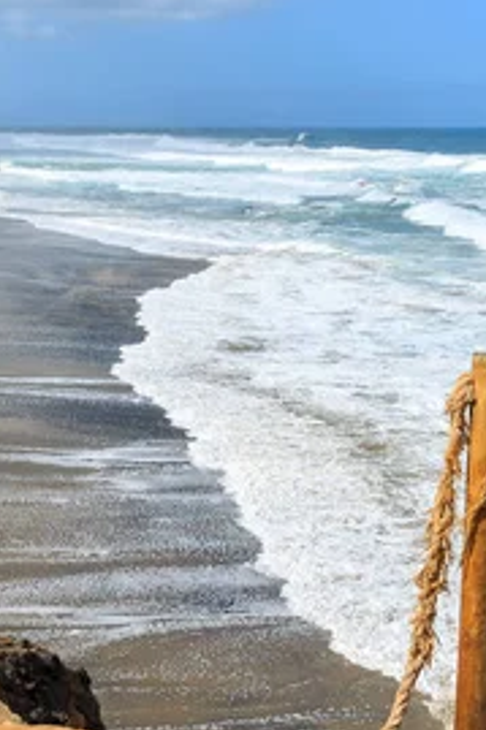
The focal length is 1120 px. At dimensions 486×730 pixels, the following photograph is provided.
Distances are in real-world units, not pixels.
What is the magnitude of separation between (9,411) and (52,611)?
3.77 meters

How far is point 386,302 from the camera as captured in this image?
1582 centimetres

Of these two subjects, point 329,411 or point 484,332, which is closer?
point 329,411

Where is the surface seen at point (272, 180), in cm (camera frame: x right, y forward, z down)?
(123, 4482, -743)

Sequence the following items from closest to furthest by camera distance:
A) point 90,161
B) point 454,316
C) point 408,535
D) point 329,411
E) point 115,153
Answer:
point 408,535, point 329,411, point 454,316, point 90,161, point 115,153

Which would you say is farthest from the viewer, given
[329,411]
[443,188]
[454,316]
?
[443,188]

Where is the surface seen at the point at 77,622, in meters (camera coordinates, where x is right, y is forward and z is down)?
(-0.85, 5.85, 1.29)

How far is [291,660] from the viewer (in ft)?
18.6

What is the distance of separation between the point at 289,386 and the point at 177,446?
7.11ft

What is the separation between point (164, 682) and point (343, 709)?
81 cm

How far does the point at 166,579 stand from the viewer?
6.44 metres

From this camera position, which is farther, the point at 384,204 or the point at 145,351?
the point at 384,204

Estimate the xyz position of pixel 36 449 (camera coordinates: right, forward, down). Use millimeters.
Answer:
(-1558, 8502, 629)

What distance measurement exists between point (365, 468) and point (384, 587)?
2031 millimetres

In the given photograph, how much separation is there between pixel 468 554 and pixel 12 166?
2012 inches

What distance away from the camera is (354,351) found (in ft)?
40.9

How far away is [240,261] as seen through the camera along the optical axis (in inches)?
793

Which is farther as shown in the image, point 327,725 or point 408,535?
point 408,535

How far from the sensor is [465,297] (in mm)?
16572

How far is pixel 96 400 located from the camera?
33.0ft

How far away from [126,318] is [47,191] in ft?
80.8

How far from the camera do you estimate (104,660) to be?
5508 millimetres

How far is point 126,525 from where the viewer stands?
23.6 feet
